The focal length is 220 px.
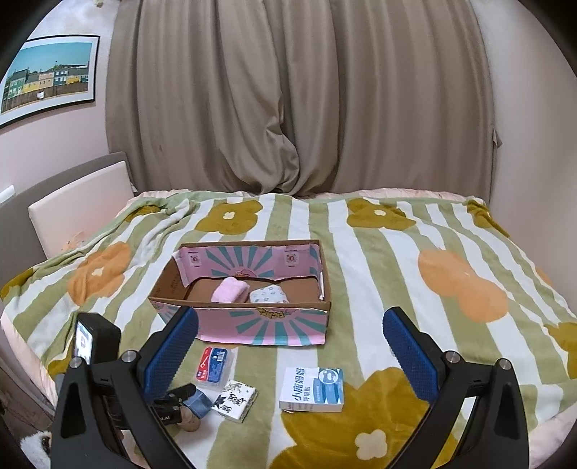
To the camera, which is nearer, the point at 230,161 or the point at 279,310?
the point at 279,310

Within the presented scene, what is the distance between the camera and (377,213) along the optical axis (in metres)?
0.737

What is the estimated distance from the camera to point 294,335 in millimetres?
355

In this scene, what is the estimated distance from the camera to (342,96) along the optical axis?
81.3 cm

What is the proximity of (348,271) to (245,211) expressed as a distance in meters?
0.499

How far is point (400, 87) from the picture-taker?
0.734 meters

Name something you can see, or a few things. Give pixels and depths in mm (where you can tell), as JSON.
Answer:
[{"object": "bed", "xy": [415, 231], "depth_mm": 588}, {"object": "white padded headboard", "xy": [79, 202]}, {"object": "green-and-white striped blanket", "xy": [361, 260], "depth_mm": 520}]

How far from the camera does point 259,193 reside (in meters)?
1.044

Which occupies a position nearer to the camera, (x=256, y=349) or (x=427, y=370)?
(x=427, y=370)

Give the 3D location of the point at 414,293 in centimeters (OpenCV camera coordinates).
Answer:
(26.7, 10.0, 40.9)

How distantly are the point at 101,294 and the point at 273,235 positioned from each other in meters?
0.582

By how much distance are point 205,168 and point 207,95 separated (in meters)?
0.398

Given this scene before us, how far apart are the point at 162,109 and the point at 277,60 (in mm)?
667

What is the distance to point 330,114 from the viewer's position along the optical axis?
0.809 metres

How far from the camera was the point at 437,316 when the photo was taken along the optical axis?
35.4cm

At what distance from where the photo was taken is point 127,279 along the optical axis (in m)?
0.544

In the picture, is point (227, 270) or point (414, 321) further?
point (227, 270)

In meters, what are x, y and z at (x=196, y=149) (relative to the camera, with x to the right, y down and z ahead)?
(-0.478, -0.505, 1.001)
